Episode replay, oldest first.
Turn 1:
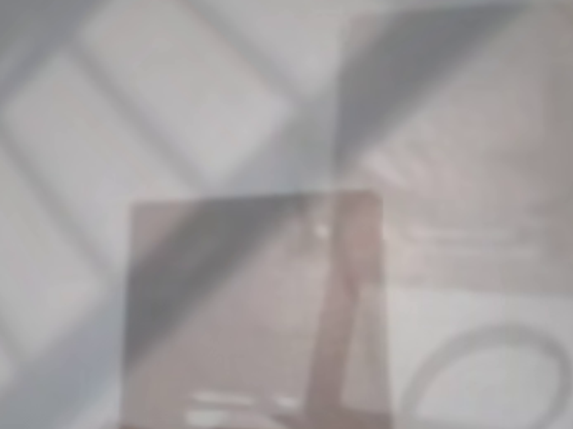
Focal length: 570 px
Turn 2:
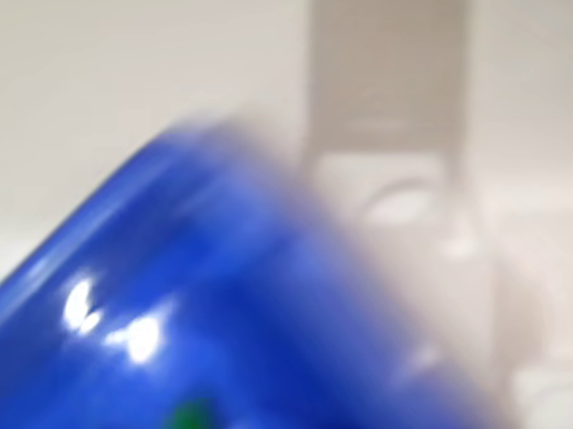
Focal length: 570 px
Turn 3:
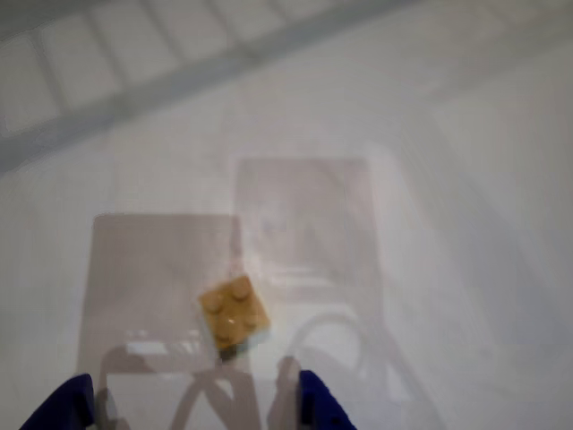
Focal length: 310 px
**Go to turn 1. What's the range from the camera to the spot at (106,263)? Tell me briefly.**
That's 11.6 centimeters.

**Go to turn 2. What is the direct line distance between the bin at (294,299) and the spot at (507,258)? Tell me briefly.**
About 7.0 centimeters apart.

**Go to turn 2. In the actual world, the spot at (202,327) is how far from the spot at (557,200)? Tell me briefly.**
Close to 12.2 centimeters.

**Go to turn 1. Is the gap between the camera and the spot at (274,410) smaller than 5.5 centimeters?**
No.

